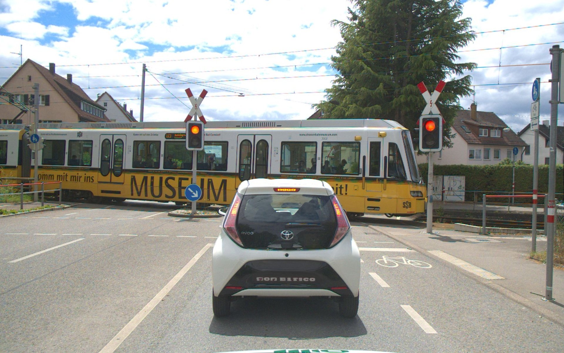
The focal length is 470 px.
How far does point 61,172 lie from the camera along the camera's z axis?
2288 centimetres

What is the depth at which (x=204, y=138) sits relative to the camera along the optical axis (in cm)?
1993

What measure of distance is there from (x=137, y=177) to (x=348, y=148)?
969cm

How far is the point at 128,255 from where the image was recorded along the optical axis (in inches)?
348

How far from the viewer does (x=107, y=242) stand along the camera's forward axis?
10316 millimetres

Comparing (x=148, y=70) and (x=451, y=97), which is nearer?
(x=451, y=97)

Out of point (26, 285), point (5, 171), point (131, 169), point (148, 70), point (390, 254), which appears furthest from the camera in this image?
point (148, 70)

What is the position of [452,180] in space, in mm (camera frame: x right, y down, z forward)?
(9214, 373, 26294)

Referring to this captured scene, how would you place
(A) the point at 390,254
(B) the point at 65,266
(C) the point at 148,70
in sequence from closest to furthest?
(B) the point at 65,266 < (A) the point at 390,254 < (C) the point at 148,70

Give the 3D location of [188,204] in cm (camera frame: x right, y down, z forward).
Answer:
(-424, 126, 2044)

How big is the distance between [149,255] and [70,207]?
1377 centimetres

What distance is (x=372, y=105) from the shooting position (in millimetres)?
27996

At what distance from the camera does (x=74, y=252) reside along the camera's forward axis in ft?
30.0

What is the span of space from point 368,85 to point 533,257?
17.4 m

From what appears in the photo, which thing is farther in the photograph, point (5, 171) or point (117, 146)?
point (5, 171)

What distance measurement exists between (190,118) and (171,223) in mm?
4290

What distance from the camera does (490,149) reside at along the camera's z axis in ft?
196

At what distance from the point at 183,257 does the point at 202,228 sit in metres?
4.67

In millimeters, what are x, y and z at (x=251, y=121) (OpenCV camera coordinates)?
(-1465, -2059, 19517)

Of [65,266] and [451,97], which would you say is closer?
[65,266]

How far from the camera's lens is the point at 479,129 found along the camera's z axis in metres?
59.5

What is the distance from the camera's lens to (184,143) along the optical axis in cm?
2035

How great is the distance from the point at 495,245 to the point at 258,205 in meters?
7.75
